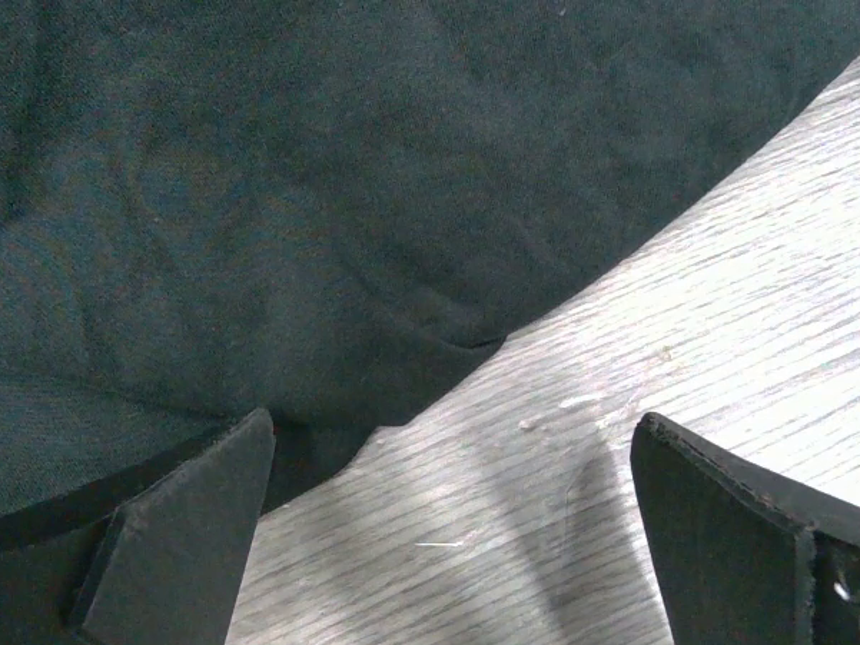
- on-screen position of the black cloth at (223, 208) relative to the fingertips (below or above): above
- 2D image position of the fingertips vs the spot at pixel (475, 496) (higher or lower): higher
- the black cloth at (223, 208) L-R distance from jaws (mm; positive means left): +45
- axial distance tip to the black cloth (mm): 21
